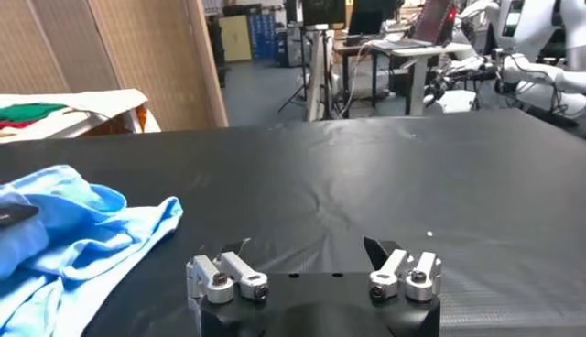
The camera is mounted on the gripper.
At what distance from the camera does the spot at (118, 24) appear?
1.651m
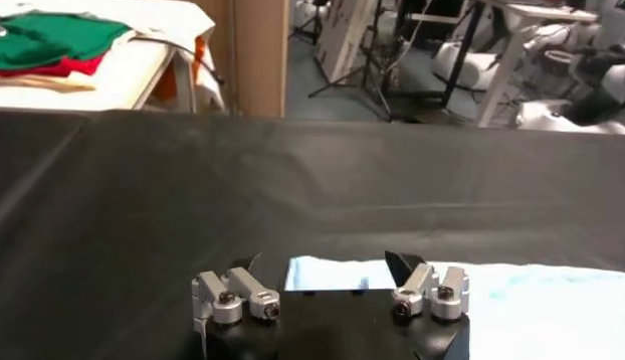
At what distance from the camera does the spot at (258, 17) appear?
1.318m
